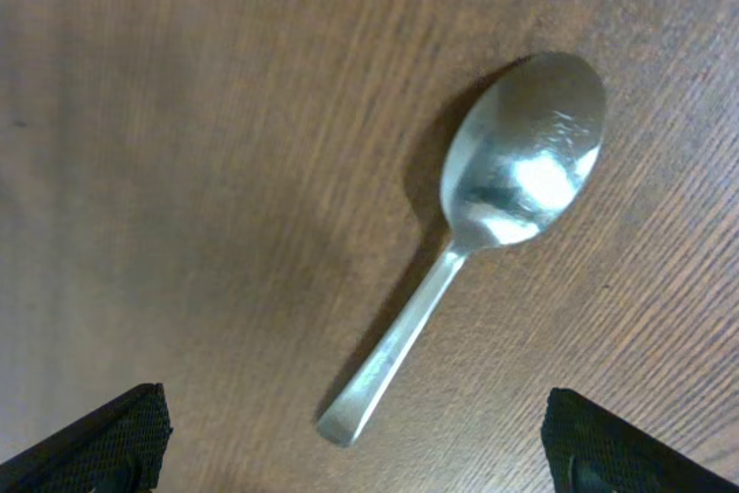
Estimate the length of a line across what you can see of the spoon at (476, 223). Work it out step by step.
True span ≈ 19.0 cm
Edges: (331, 441), (584, 62)
Span in the image = sqrt((584 - 331)^2 + (441 - 62)^2) = 456 px
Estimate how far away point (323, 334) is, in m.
0.198
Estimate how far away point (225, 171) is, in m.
0.186
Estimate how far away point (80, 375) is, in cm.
26.0
